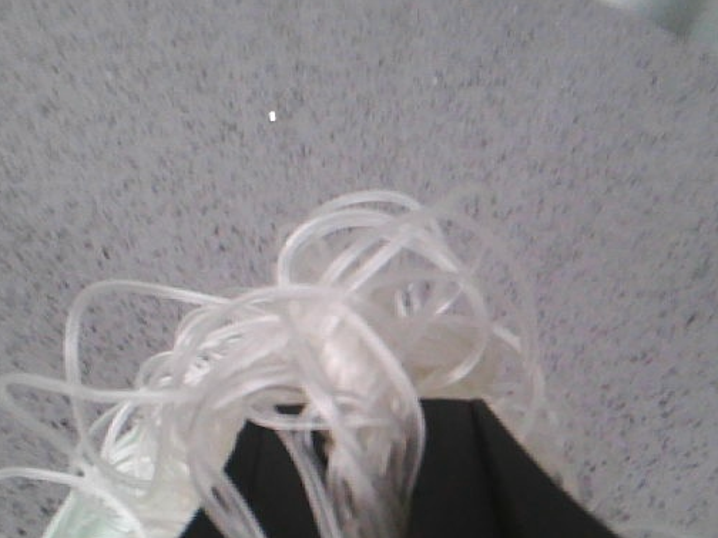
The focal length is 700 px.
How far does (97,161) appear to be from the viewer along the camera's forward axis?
347 millimetres

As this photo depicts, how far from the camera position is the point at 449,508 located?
0.095m

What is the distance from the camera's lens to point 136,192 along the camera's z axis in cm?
33.7

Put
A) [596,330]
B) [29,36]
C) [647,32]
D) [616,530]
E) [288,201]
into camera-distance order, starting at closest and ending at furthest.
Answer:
[616,530] < [596,330] < [288,201] < [29,36] < [647,32]

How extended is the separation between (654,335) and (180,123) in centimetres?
25.3

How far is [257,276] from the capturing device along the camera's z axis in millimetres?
314

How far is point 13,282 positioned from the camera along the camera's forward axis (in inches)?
11.96

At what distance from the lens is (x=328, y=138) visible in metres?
0.368

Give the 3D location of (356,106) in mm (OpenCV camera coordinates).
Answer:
(-1, -90, 385)

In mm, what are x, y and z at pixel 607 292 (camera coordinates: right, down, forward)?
(114, 11, 324)

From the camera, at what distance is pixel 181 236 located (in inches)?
12.76

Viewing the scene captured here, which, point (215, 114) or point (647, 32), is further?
point (647, 32)

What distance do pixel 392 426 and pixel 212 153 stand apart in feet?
0.879

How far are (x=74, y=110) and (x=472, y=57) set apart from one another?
22.5 centimetres

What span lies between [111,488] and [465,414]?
6.34 inches

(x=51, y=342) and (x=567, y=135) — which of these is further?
(x=567, y=135)

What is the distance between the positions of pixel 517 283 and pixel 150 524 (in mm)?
186

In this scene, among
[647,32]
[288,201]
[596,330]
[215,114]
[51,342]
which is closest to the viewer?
[51,342]

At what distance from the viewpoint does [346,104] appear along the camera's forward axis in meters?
0.385

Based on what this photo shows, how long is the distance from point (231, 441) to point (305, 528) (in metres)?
0.056

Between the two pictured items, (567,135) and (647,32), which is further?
(647,32)

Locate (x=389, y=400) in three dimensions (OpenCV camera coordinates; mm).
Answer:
(5, 23, 124)

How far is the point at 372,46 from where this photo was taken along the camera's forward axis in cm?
41.7
